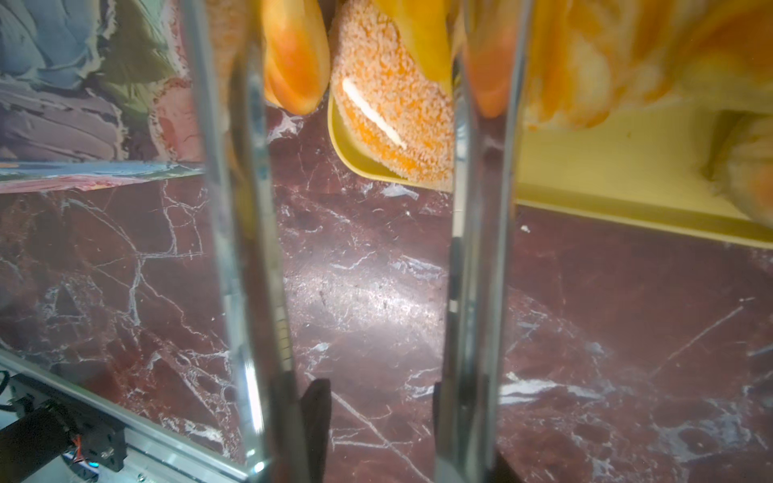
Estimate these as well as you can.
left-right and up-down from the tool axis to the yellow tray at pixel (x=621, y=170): Right 13 centimetres / up 5 centimetres
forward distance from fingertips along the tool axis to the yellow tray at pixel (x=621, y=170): 9 centimetres
